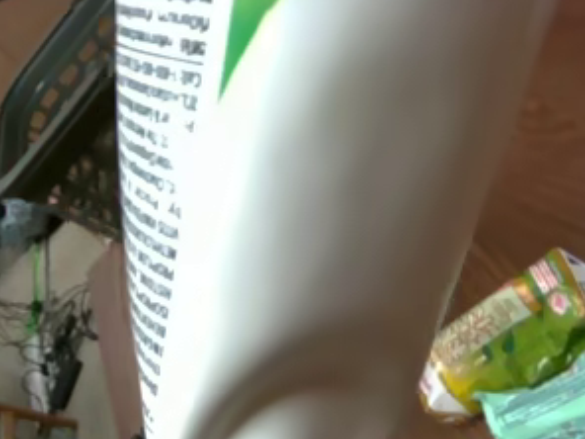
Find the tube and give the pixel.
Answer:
[297,184]

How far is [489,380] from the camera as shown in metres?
0.42

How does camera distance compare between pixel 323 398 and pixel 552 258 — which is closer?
pixel 323 398

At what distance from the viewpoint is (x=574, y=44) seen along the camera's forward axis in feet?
1.90

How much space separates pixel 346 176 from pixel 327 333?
0.02 m

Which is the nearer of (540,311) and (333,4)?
(333,4)

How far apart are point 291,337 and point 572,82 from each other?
559mm

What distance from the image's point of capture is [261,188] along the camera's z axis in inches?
2.43

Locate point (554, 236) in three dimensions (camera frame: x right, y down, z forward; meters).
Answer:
(0.193, 0.013, 0.487)

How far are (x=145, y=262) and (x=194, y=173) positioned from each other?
1.3cm

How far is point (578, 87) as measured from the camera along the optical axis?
0.55m

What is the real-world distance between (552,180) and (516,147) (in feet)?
0.17

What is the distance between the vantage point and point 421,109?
6.2cm

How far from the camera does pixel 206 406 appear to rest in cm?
6.7

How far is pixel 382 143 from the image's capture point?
6.2 centimetres

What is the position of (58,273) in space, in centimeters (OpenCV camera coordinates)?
(-106.0, 24.6, 282.5)

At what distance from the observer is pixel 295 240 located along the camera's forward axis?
6.3 cm

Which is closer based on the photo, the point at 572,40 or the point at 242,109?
the point at 242,109
